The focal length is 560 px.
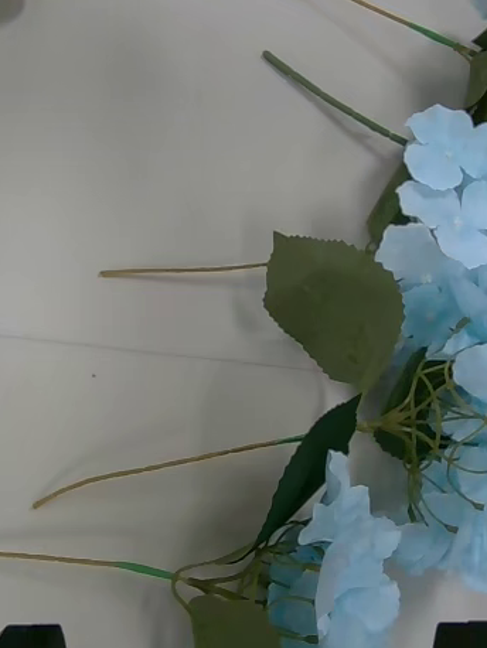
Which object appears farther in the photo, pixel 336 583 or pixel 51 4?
pixel 51 4

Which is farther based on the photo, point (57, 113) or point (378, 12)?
point (378, 12)

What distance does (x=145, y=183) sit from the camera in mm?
418

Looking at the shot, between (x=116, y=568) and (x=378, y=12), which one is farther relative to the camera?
(x=378, y=12)

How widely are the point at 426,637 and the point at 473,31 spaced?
0.486 m

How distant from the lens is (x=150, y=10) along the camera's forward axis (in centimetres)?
48.3

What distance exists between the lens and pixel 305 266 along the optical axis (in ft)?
1.108

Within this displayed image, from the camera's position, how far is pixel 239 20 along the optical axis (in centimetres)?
48.6

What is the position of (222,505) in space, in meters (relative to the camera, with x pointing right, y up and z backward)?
(-0.013, -0.112, -0.334)

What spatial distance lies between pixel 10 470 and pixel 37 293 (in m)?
0.119

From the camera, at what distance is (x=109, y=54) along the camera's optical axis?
0.462 meters

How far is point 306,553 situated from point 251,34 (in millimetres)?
415

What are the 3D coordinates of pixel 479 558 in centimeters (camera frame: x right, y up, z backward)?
(11.9, -11.8, -27.3)

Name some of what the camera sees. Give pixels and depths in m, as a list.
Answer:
- pale blue heads [470, 377]: 0.280 m

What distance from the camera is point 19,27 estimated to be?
1.528ft

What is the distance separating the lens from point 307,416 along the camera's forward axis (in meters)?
0.360

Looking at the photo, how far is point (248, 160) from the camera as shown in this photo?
0.432 metres

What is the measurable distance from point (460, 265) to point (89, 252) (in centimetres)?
24.2
